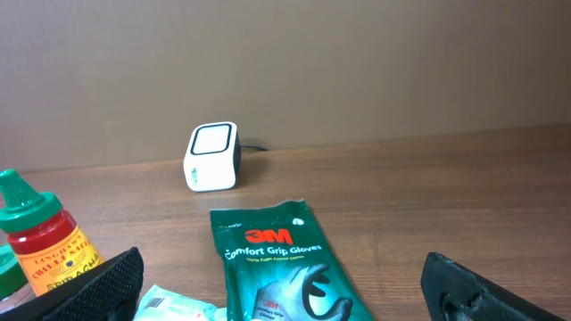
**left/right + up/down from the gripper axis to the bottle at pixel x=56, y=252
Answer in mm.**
Left 187 millimeters / down 97 millimeters

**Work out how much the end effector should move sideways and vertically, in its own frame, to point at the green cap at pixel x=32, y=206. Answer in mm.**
Left 200 millimeters / down 57 millimeters

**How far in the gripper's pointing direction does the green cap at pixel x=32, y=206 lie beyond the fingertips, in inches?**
4.7 inches

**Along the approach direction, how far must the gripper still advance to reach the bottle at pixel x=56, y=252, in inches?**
4.3 inches

